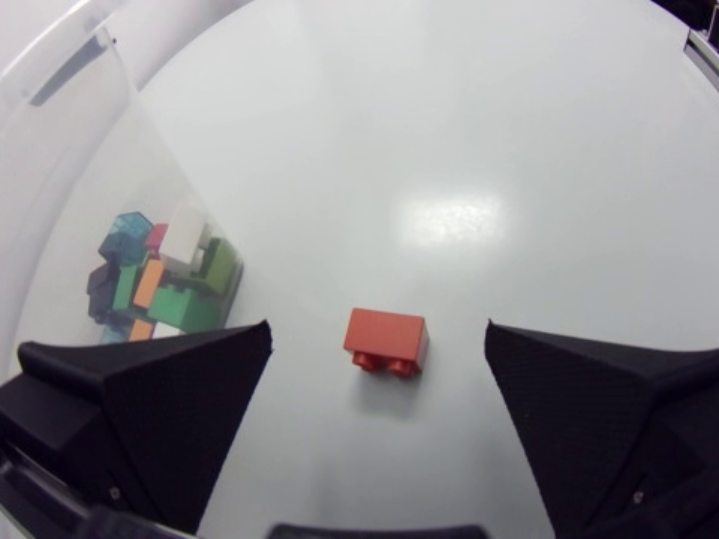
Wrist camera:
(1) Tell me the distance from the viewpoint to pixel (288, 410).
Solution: 165 mm.
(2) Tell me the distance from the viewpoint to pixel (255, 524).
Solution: 139 mm.
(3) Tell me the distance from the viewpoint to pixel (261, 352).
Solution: 102 mm.
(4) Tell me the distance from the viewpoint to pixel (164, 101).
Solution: 399 mm.
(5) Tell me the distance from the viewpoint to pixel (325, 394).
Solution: 165 mm.
